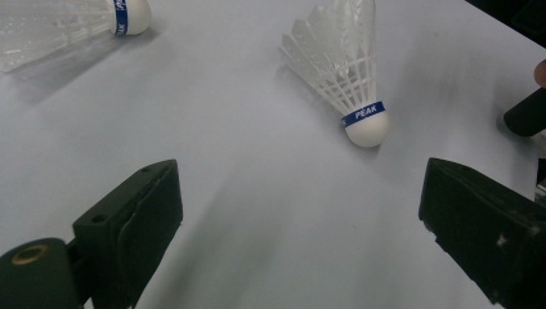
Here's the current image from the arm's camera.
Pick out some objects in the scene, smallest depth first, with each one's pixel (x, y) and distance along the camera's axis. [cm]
- white shuttlecock: [30, 30], 13.2 cm
- white shuttlecock: [332, 50], 15.2 cm

